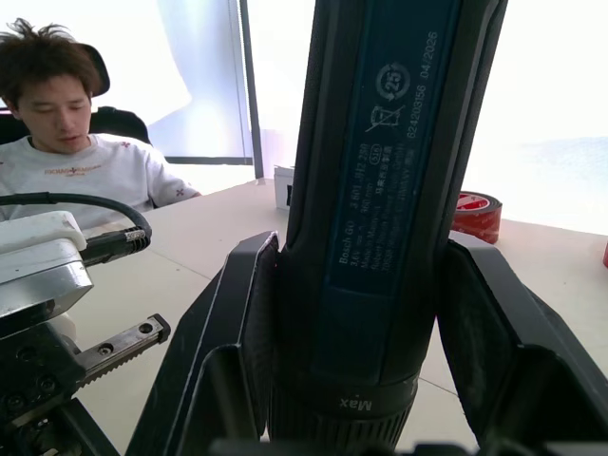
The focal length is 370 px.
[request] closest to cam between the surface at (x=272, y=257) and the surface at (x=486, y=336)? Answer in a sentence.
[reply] The surface at (x=486, y=336) is closer.
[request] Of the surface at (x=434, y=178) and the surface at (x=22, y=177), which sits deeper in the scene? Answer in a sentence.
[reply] That would be the surface at (x=22, y=177).
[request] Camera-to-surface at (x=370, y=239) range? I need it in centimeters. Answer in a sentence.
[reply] I'd estimate 7.1 cm.
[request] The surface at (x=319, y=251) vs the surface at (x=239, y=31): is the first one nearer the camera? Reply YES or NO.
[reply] YES
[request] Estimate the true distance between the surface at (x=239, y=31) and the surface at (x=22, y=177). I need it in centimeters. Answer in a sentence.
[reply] They're about 64.7 cm apart.
